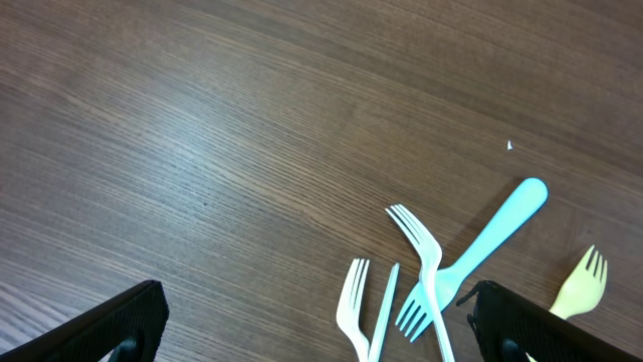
Going 130 mm along the direction the fingers point: short of the white plastic forks at (x=354, y=301) still? Return JSON.
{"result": false}
Sideways, where's the white plastic forks at (x=354, y=301) compared to the fingertips, in millimeters? Return JSON. Count right as positive.
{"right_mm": 23}
In the image seen by the wrist camera, must the arm shift upward or downward to aim at the white plastic forks at (x=354, y=301)? Return JSON.
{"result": "down"}
